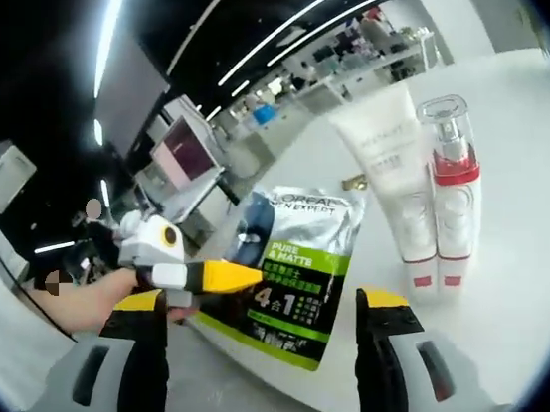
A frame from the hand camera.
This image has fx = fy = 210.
camera depth of the point at 388,43 (m):
2.1
the point at 278,90 depth estimate (m):
4.2
the point at 364,68 depth (m):
2.2
depth of the point at 217,108 (m):
4.5
closer to camera (the point at 328,211 vs the point at 383,184):
point at 383,184
